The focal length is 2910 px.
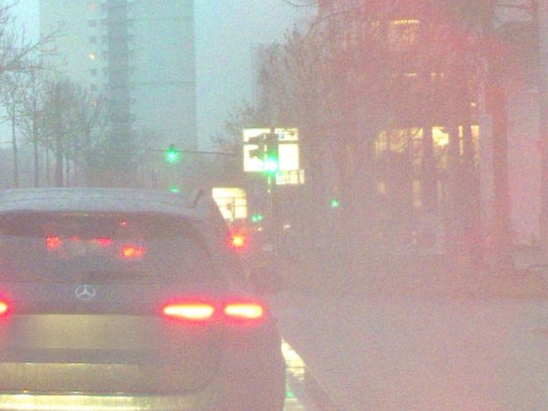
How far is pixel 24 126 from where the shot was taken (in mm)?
12940

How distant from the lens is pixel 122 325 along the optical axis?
42.4 feet

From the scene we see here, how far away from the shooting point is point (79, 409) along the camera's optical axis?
12.9m

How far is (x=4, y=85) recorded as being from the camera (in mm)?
12980

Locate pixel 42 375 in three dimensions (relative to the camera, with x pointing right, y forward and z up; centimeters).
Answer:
(-103, 1287, -75)

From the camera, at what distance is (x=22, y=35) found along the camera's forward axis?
42.2ft

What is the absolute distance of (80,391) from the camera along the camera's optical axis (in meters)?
12.9

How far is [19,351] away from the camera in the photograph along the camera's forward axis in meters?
12.8

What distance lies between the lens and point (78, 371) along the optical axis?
1286 cm

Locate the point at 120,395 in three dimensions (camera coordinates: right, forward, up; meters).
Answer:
(-0.68, 12.87, -0.84)

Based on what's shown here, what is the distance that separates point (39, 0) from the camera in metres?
12.9
